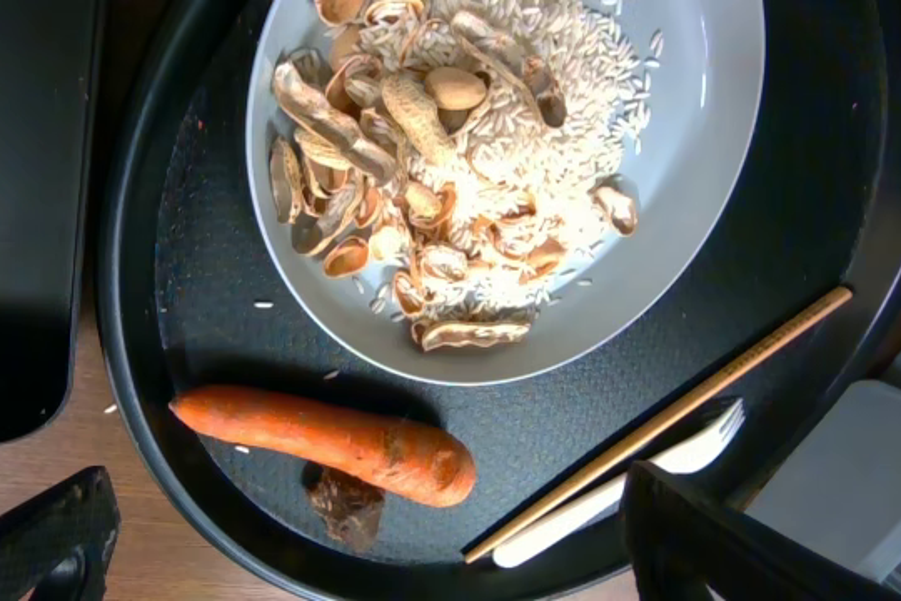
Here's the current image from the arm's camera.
Q: If you compare how far the carrot and the small brown scrap are from the gripper's fingertips, which one is farther?
A: the small brown scrap
Q: in this photo, which way does the plate near (706, 182) have to slide to end up at the small brown scrap: right or left?
A: left
Q: To get the carrot to the plate near (706, 182), which way does it have to go in the frame: down or up?
A: up
Q: Would a 10in advance of the gripper leave its fingertips short of the spot where they're even with the plate near (706, 182)?
A: nope
